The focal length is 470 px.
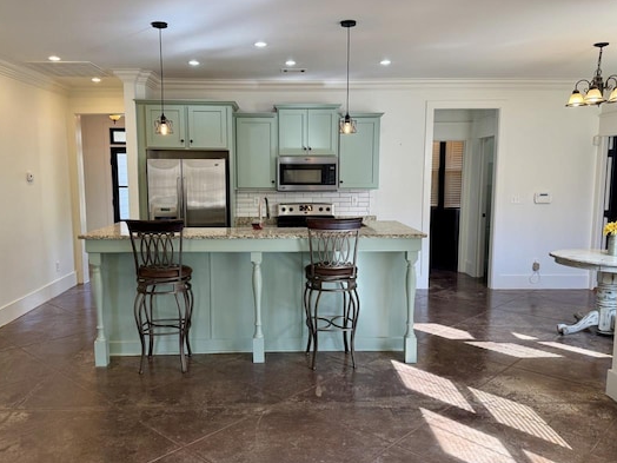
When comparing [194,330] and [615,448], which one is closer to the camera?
[615,448]

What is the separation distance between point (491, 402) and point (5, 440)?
2.91 metres

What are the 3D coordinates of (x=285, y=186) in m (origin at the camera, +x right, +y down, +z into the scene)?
(-0.28, -0.54, 5.65)

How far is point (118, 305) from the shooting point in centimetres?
371

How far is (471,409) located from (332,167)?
338 cm

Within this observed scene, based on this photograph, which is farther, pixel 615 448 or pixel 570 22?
pixel 570 22

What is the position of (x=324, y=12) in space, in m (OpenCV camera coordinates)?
(0.11, -1.58, 3.42)

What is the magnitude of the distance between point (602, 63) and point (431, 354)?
362 cm

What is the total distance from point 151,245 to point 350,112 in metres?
3.26

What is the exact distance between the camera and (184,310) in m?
3.77

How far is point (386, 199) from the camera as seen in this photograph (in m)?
6.07

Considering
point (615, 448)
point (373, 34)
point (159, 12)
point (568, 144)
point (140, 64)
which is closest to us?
point (615, 448)

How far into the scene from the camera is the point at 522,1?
3.28 meters

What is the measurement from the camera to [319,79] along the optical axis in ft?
19.0

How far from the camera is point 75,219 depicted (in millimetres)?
6270

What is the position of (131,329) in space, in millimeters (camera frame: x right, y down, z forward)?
(-1451, 800, 3744)

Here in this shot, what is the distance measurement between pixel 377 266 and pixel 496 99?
11.1 feet

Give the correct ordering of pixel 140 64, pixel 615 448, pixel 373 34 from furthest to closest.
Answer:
pixel 140 64 > pixel 373 34 > pixel 615 448

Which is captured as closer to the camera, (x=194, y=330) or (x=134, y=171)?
(x=194, y=330)

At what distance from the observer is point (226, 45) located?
4231mm

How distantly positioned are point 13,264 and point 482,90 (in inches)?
229

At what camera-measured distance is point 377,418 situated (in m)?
2.78

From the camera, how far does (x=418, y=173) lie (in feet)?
19.9
